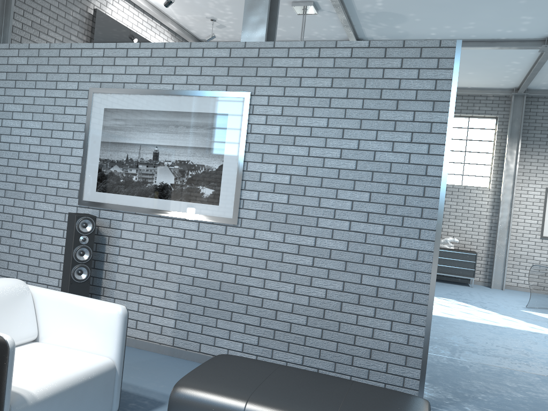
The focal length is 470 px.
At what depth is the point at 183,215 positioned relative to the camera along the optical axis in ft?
12.3

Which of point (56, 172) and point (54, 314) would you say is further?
point (56, 172)

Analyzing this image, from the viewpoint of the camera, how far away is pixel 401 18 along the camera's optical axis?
6.58 m

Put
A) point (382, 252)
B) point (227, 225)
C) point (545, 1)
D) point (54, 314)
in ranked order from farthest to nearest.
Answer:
1. point (545, 1)
2. point (227, 225)
3. point (382, 252)
4. point (54, 314)

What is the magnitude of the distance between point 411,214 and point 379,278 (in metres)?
0.49

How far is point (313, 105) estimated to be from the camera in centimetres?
345

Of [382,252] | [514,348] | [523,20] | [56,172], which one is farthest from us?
[523,20]

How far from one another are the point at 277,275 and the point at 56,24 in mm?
4289

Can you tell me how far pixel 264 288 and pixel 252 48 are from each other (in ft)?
5.95

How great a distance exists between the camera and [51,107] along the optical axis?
4.21 meters

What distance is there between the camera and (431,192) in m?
3.18

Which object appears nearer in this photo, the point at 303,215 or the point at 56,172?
the point at 303,215

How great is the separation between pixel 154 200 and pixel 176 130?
59 centimetres

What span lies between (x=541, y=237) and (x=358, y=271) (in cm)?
771

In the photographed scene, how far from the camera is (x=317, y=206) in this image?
342 cm

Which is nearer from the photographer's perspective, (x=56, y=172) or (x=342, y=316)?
(x=342, y=316)

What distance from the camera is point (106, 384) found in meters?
2.49

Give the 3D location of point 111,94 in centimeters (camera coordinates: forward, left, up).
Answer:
(399, 137, 93)

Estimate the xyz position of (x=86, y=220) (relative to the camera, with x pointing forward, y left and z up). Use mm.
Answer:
(3724, 1468, -115)

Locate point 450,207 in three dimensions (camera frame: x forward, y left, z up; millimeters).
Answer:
(9978, -3718, -39)

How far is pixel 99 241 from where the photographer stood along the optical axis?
4.02m

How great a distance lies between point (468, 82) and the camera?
9.34 m

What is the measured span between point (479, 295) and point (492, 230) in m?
1.89
